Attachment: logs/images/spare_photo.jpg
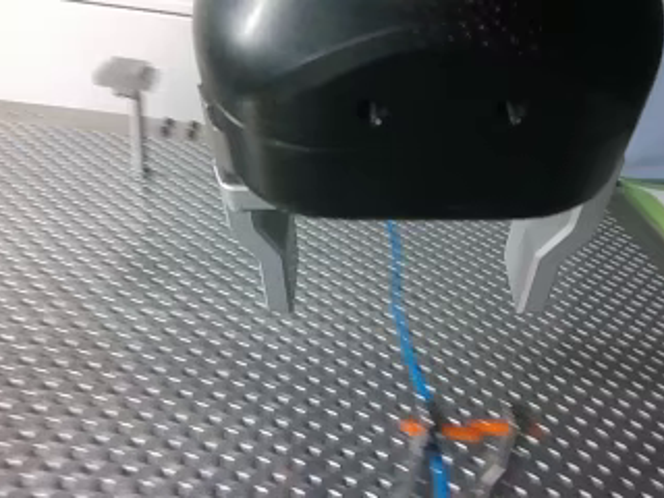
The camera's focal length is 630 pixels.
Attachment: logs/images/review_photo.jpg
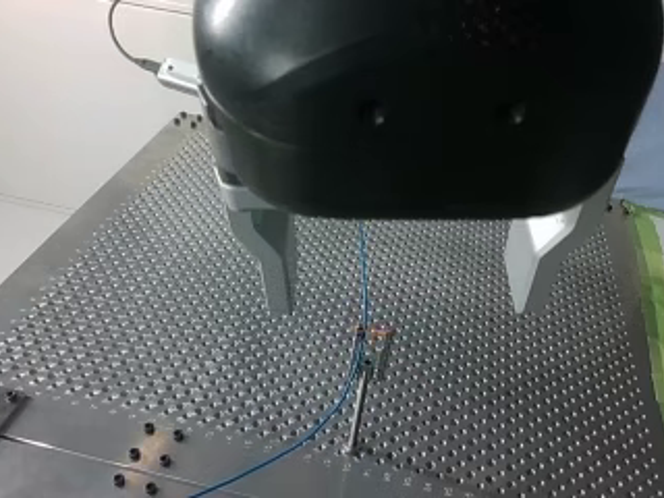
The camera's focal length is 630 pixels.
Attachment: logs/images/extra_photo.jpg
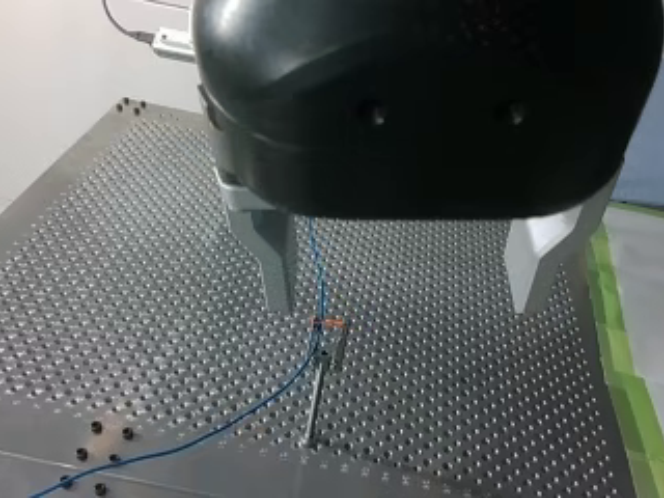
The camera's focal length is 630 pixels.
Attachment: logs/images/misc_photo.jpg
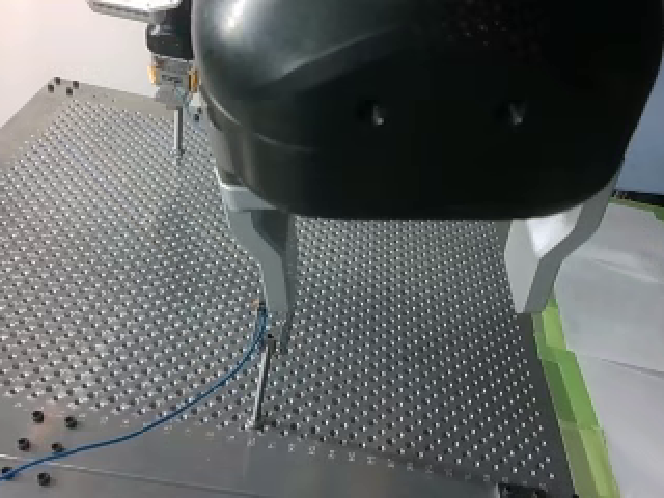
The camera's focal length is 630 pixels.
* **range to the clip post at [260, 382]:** 0.597 meters
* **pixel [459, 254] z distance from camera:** 0.925 meters
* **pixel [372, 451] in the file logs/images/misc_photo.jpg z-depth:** 0.628 meters
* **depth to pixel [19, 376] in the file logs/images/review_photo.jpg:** 0.663 meters
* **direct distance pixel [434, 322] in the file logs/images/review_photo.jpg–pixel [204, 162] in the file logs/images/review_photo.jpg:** 0.489 meters
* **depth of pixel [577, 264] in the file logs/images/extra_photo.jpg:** 0.929 meters
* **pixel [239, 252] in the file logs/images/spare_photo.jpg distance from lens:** 0.548 meters
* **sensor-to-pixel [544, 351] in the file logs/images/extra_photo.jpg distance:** 0.766 meters
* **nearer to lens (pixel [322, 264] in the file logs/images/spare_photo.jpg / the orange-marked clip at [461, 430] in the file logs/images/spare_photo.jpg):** the orange-marked clip at [461, 430] in the file logs/images/spare_photo.jpg
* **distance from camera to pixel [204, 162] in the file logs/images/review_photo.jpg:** 1.051 meters
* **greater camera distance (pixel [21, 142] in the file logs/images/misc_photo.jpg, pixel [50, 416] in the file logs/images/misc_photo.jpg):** pixel [21, 142] in the file logs/images/misc_photo.jpg
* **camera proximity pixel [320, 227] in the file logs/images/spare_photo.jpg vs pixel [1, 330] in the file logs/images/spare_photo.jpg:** pixel [1, 330] in the file logs/images/spare_photo.jpg
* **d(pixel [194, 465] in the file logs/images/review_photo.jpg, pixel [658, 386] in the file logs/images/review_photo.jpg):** 0.538 meters
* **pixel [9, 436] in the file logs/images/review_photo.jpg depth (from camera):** 0.603 meters
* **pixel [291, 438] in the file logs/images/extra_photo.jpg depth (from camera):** 0.619 meters
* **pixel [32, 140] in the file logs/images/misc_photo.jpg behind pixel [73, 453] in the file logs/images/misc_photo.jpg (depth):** 0.380 meters
